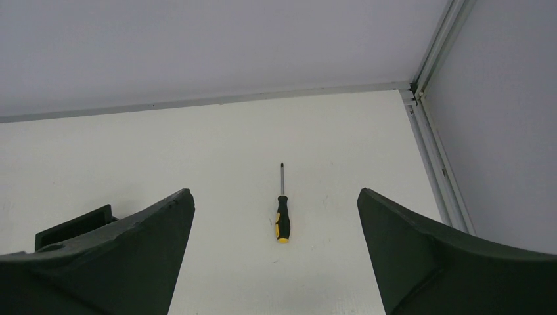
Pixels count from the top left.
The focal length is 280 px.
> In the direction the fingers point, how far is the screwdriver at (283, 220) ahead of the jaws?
Roughly 5.6 in.
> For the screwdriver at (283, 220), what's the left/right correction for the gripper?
Right by 0.4 in.
